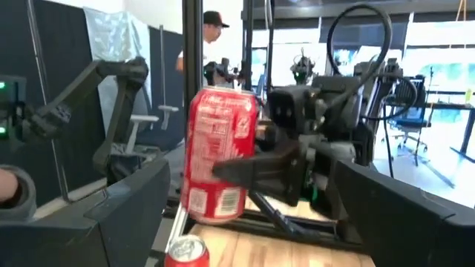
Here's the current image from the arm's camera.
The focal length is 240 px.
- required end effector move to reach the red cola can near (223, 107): 1 in left / 0 in up / 4 in forward.
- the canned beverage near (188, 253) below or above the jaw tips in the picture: Below.
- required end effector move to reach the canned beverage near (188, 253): 3 in left / 9 in down / 6 in forward.
